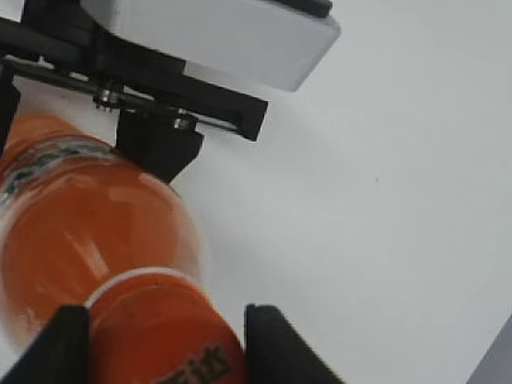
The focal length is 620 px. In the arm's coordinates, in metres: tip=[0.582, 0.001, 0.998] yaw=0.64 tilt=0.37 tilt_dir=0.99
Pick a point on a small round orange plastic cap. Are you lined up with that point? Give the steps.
Small round orange plastic cap: at (166, 383)
Where the gripper would land: (169, 356)
Offset right in the image ≈ -0.005 m
Offset up in the image ≈ 0.001 m
Image right, in the arm's axes = (cos(yaw), sin(yaw)) = (cos(0.64), sin(0.64)) = (0.802, 0.597)
Image up, in the arm's axes = (-sin(yaw), cos(yaw)) = (-0.597, 0.802)
Move = offset right × image right + offset up × image up = -0.005 × (0.802, 0.597) + 0.001 × (-0.597, 0.802) = (-0.005, -0.002) m
Target = tip + move = (0.582, 0.001) + (-0.005, -0.002) = (0.577, -0.001) m
Length of the move = √((-0.005)² + (-0.002)²) = 0.005 m
Lined up (within 0.02 m)? 0.005 < 0.02, so yes
